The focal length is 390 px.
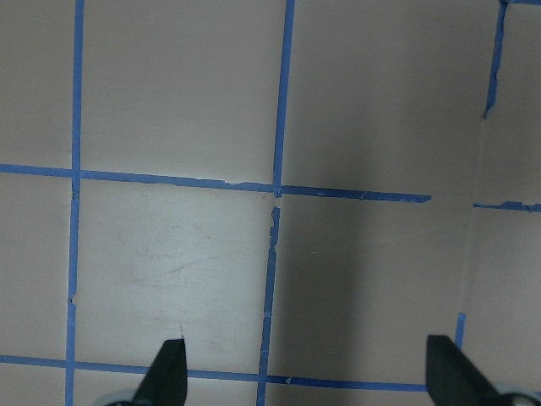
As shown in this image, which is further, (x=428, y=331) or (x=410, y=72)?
(x=428, y=331)

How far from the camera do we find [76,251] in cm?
47.3

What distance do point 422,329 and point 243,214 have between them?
0.263 meters

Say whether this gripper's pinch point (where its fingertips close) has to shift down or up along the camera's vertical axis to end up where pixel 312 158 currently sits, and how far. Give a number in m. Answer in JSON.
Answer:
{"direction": "up", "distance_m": 0.112}

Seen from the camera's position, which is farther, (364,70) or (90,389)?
(90,389)

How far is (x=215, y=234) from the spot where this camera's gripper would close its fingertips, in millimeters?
323

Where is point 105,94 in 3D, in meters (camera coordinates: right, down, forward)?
(-0.195, -0.128, 0.455)

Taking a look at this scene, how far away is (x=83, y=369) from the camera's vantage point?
0.488 metres

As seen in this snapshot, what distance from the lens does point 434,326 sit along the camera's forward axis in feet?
1.593

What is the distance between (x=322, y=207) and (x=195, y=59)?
227mm

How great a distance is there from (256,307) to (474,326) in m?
0.272

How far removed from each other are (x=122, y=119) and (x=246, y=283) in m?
0.244

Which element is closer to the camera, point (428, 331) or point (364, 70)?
point (364, 70)

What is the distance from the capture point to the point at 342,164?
1.527 ft

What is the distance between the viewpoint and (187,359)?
0.488m

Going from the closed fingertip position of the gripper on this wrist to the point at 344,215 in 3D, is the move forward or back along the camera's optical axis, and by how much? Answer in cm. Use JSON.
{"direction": "forward", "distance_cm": 31.1}

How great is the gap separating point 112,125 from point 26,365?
1.044 ft

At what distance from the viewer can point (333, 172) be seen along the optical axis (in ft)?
1.530

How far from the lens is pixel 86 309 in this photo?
0.480 metres

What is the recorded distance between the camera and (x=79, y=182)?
1.526ft

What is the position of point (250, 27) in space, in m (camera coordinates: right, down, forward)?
(-0.025, -0.203, 0.449)

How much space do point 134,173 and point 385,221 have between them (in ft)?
0.997

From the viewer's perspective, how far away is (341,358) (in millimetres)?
489

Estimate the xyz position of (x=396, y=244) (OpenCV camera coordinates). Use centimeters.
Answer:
(15.0, 4.8, 47.5)

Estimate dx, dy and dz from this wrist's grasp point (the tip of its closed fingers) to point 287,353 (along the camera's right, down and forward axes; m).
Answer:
(0.006, 0.128, 0.327)
